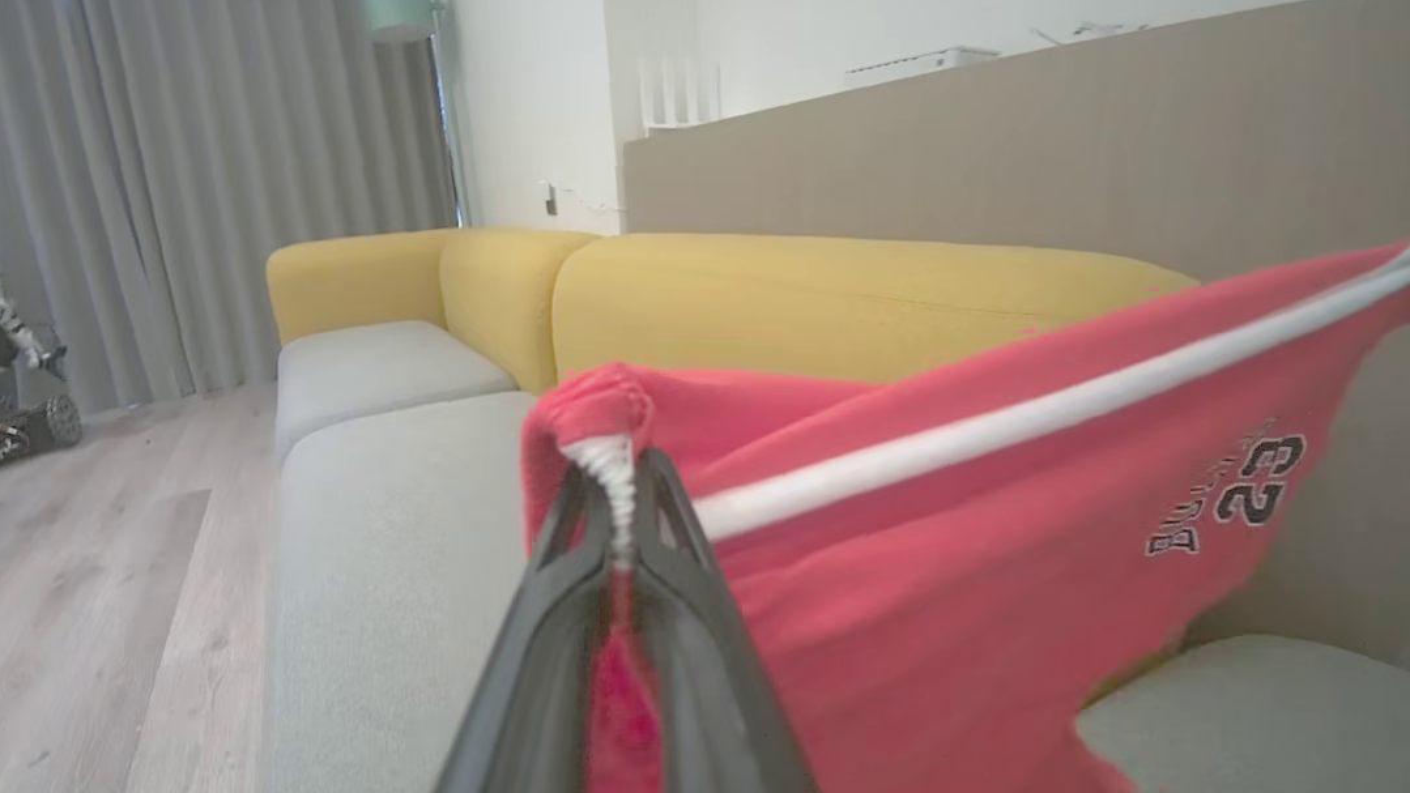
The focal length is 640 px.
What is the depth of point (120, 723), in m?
1.02
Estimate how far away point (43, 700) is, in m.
1.08
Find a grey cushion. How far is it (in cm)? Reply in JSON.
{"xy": [433, 374], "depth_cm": 163.5}
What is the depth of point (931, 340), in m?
0.57
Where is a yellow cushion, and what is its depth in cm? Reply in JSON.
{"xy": [502, 263], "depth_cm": 172.8}
